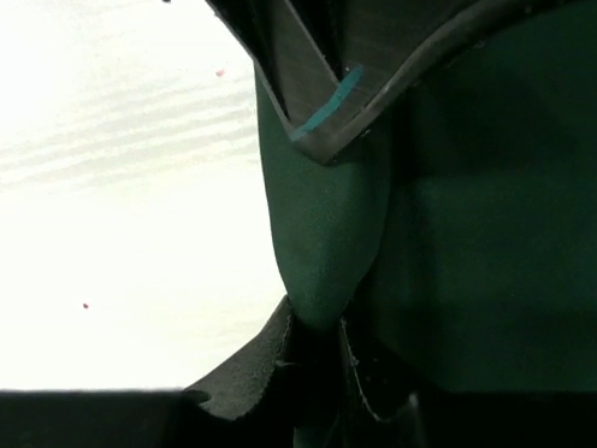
Relative to the camera, the point at (x=346, y=163) sits at a depth of 11.9 cm.
Comparing the point at (x=550, y=176) and the point at (x=164, y=140), the smaller distance from the camera belongs to the point at (x=550, y=176).
The point at (x=212, y=292) lies at a distance from the point at (x=197, y=163) of about 4.4 cm.
